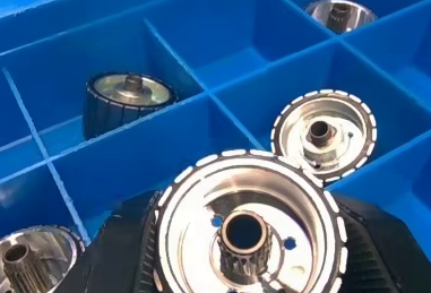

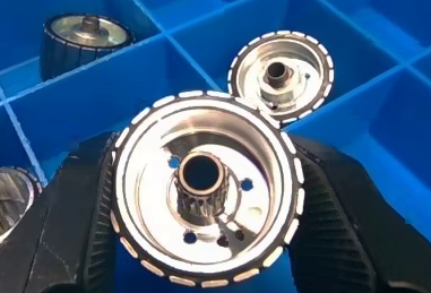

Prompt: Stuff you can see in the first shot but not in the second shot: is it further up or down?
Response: Up

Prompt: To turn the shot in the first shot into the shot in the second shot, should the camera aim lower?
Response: Yes

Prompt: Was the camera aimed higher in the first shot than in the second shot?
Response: Yes

